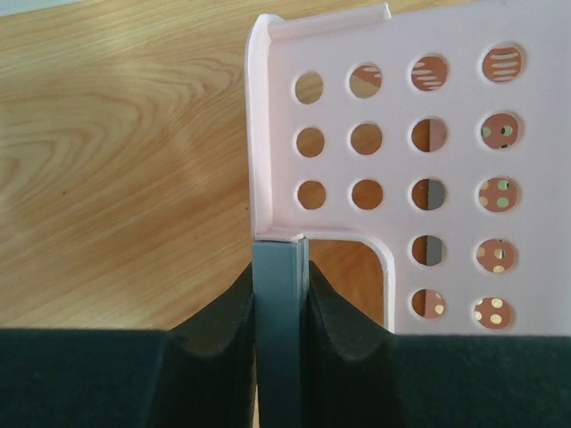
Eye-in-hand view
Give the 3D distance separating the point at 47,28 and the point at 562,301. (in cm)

24.7

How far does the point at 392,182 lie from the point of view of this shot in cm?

11.6

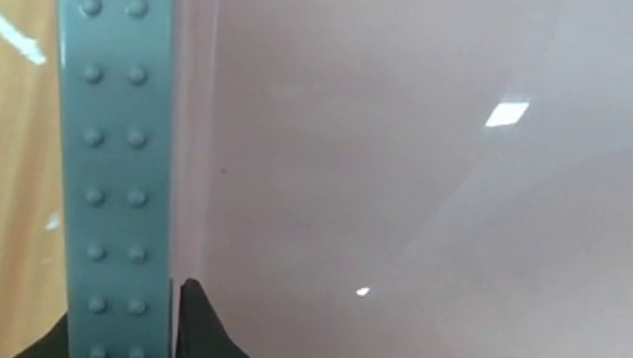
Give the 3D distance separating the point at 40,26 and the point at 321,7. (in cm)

9.2

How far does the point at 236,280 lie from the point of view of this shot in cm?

25.8

